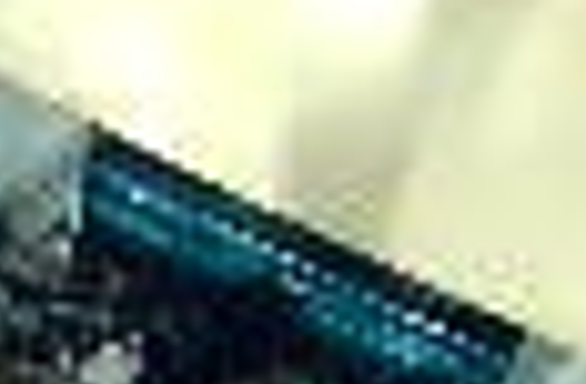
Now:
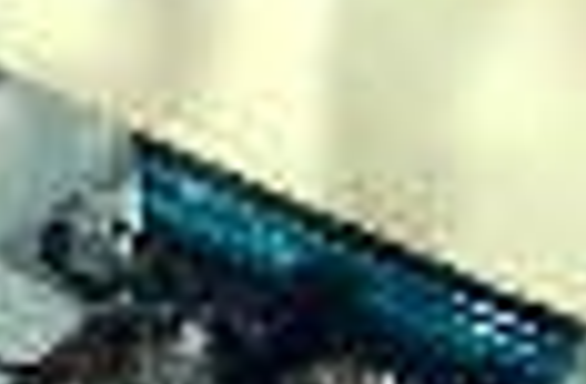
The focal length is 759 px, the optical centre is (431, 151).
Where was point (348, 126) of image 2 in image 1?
[305, 123]
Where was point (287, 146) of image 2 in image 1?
[243, 141]
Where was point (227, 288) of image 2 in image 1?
[159, 297]
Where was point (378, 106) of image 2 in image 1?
[337, 104]
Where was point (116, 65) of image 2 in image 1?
[75, 55]
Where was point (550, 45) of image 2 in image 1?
[507, 50]
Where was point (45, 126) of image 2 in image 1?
out of view
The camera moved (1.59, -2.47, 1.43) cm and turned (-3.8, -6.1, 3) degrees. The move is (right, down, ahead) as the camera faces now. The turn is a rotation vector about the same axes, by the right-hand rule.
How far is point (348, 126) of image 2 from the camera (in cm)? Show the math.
Same point in image 1: (305, 123)
Lens distortion: small
Corrected for the turn = (305, 123) rotated by (3.8, 6.1, -3) degrees = (384, 78)
Shift in y = 78 - 126 = -48 px
Pixels from centre = 78 - 151 = -73 px
Depth = (focal length * move down - pixels from centre * move ahead) / shift = (759 * (-2.47) - (-73) * 1.43) / (-48) = (-1874.73 - (-104.39)) / (-48) = -1770.34 / (-48) = 36.9 cm
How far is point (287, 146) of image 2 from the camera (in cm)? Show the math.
Same point in image 1: (243, 141)
Lens distortion: small
Corrected for the turn = (243, 141) rotated by (3.8, 6.1, -3) degrees = (325, 99)
Shift in y = 99 - 146 = -47 px
Pixels from centre = 99 - 151 = -52 px
Depth = (focal length * move down - pixels from centre * move ahead) / shift = (759 * (-2.47) - (-52) * 1.43) / (-47) = (-1874.73 - (-74.36)) / (-47) = -1800.37 / (-47) = 38.3 cm
